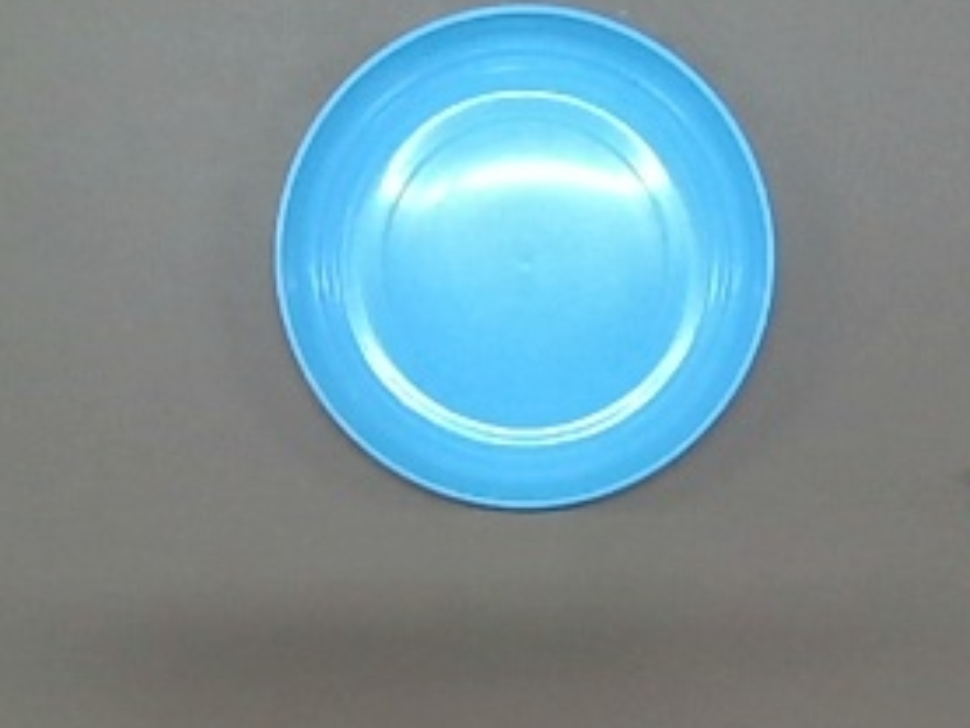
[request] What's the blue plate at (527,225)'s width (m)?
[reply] 0.196
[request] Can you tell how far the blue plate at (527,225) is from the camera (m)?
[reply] 0.552
